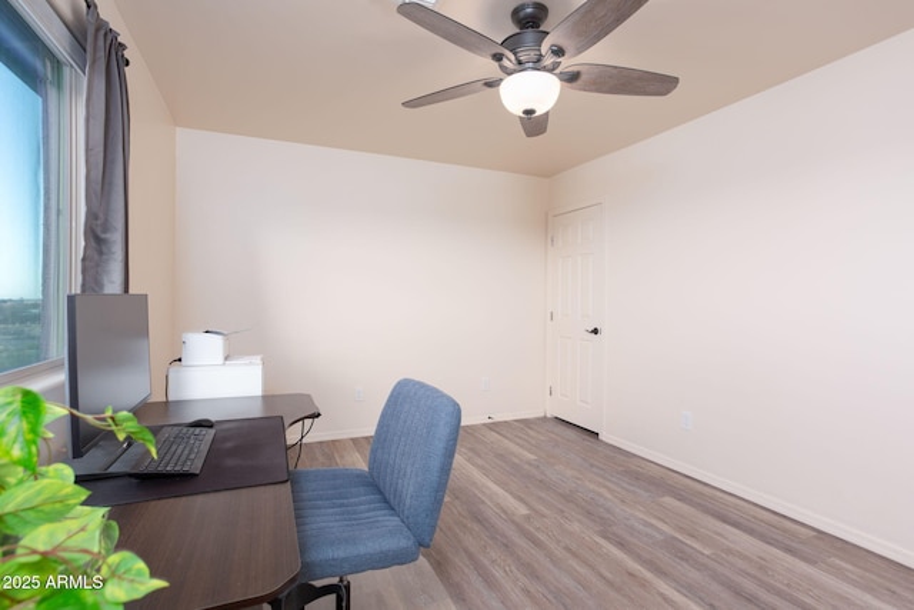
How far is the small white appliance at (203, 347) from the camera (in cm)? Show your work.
Opposite edges: (181, 349), (227, 349)
Actual span: about 22.2 cm
Apparent span = 227 - 181 = 46 px
Focal length: about 450 px
Distance from the camera = focal length * actual span / apparent span = 450 * 22.2 / 46 = 217.2 cm
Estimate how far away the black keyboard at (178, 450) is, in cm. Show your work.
Opposite edges: (130, 472), (215, 429)
Actual span: about 27.1 cm
Apparent span = sqrt((215 - 130)^2 + (472 - 429)^2) = 95 px
Distance from the camera = focal length * actual span / apparent span = 450 * 27.1 / 95 = 128.4 cm
